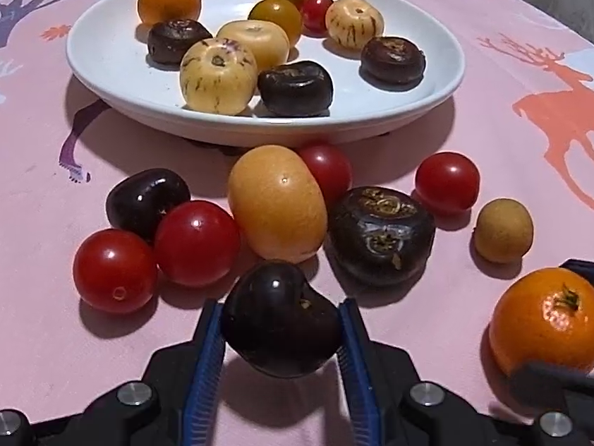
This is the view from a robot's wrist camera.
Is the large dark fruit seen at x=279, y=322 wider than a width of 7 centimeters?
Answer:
no
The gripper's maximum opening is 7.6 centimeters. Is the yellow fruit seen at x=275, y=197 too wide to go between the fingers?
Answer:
no
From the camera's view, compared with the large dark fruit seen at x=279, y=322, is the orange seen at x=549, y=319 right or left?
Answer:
right
